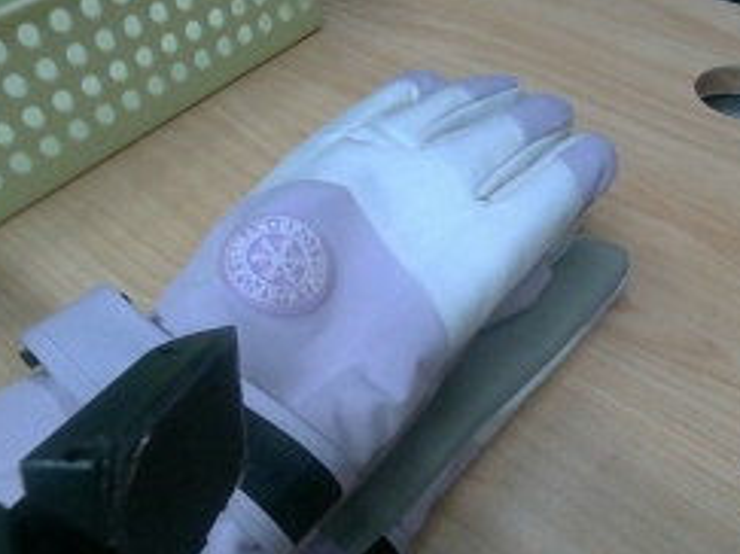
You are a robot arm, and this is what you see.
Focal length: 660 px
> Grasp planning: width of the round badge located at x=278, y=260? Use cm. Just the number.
2.8
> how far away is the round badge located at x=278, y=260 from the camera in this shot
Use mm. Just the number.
177
